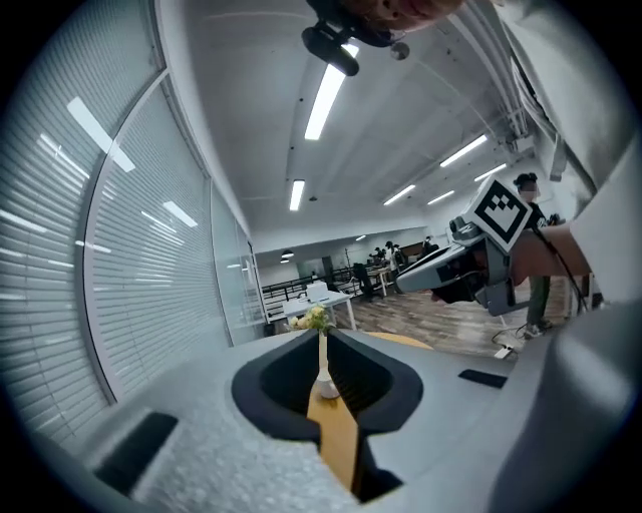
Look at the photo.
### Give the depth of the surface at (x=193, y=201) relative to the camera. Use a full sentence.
From the lens, the surface at (x=193, y=201) is about 0.87 m away.

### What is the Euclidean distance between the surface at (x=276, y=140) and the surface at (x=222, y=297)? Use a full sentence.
The straight-line distance between the surface at (x=276, y=140) and the surface at (x=222, y=297) is 2.69 m.

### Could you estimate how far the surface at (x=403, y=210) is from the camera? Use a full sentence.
The camera is separated from the surface at (x=403, y=210) by 5.78 m.

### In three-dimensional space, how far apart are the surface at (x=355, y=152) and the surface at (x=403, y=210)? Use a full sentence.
The vector from the surface at (x=355, y=152) to the surface at (x=403, y=210) has a length of 3.81 m.

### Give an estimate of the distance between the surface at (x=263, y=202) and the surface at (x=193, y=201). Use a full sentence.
The estimated distance from the surface at (x=193, y=201) to the surface at (x=263, y=202) is 3.60 m.

